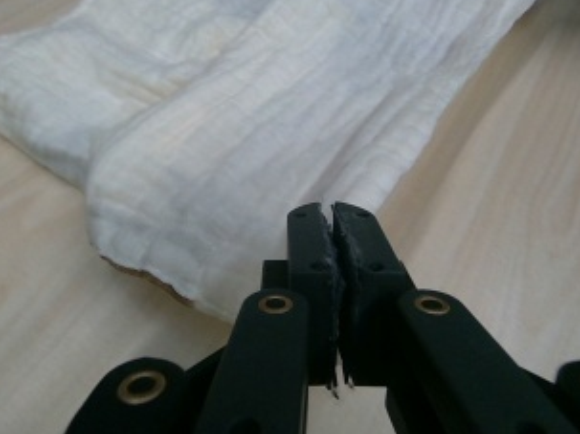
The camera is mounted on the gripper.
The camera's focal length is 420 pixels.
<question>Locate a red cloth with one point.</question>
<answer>not in frame</answer>
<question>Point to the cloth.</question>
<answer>column 268, row 106</answer>
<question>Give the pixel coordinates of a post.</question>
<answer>post not found</answer>
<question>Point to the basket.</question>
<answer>can't see any basket</answer>
